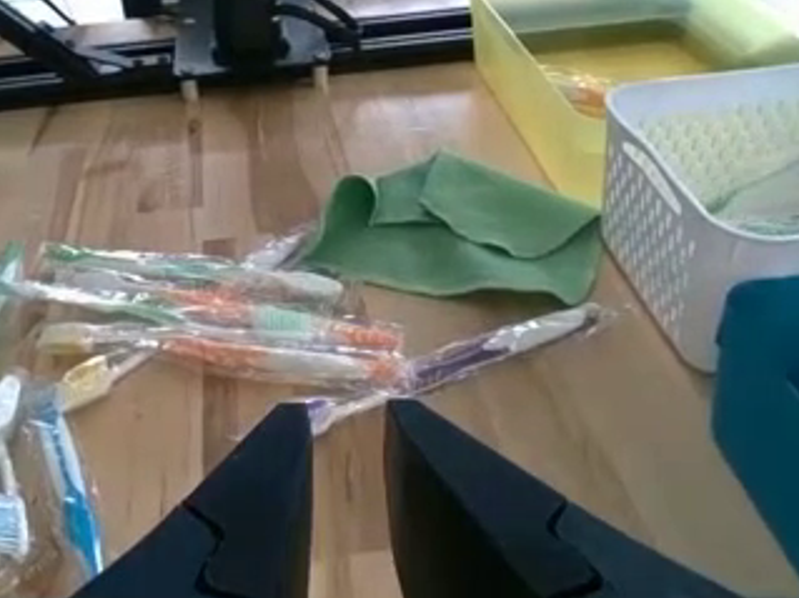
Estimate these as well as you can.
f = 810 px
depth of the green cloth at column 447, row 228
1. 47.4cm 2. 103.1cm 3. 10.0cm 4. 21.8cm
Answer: 1
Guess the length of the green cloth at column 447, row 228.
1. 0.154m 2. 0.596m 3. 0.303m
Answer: 1
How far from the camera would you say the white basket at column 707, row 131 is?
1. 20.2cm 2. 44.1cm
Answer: 2
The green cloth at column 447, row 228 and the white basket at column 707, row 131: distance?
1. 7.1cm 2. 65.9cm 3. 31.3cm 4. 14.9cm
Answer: 4
